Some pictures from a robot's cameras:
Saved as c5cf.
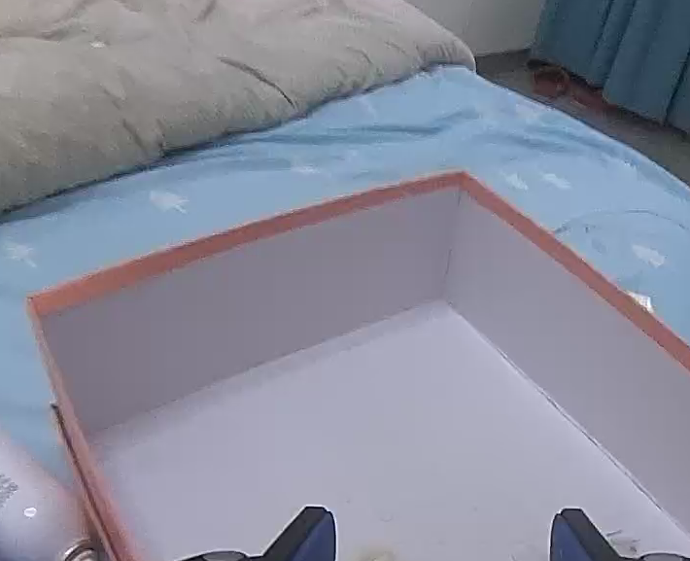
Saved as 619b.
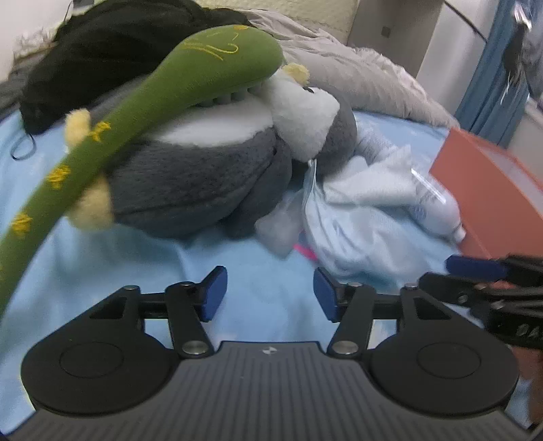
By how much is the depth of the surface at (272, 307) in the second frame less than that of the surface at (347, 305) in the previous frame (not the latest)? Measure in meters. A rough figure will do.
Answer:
0.34 m
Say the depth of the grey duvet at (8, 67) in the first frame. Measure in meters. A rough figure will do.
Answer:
0.61 m
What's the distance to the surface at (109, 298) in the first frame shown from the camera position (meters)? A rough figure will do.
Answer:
0.39 m
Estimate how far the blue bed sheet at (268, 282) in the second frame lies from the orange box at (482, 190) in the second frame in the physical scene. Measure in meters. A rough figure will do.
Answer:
0.28 m
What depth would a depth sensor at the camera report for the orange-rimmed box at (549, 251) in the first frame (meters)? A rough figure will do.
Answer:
0.45 m
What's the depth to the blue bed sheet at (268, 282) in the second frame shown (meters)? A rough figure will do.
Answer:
0.19 m
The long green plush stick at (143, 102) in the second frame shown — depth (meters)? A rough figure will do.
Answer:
0.14 m
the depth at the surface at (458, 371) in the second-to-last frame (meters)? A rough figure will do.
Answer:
0.50 m
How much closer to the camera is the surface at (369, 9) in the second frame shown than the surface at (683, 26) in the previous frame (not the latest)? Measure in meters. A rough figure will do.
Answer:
0.56 m
